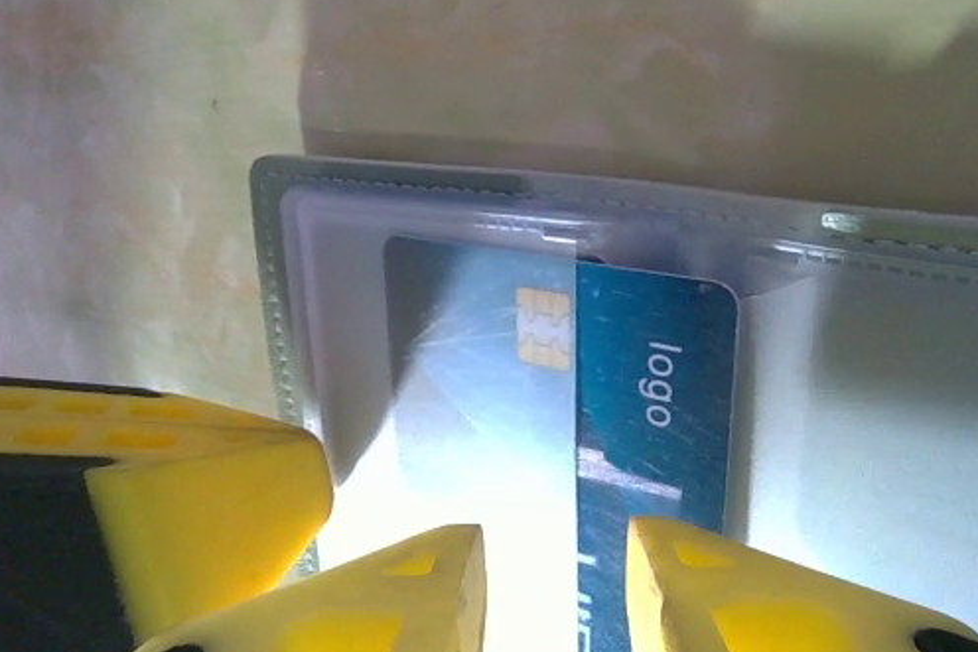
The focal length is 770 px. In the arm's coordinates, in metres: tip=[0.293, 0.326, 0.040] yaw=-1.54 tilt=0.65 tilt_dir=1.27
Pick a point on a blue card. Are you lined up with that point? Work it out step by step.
Blue card: at (651, 355)
Going straight down, the gripper lands at: (615, 505)
Gap right in the image ~ 0.005 m
Gap up in the image ~ 0.022 m
Image right, in the arm's axes = (cos(yaw), sin(yaw)) = (cos(-1.54), sin(-1.54)) = (0.031, -1.000)
Image up, in the arm's axes = (-sin(yaw), cos(yaw)) = (1.000, 0.031)
Move = gap right * image right + gap up * image up = 0.005 * (0.031, -1.000) + 0.022 * (1.000, 0.031) = (0.022, -0.004) m
Goal = tip + move = (0.293, 0.326) + (0.022, -0.004) = (0.315, 0.322) m
Distance to move = sqrt(0.022**2 + (-0.004)**2) = 0.022 m
Lined up (within 0.02 m)? 0.022 >= 0.02, so no
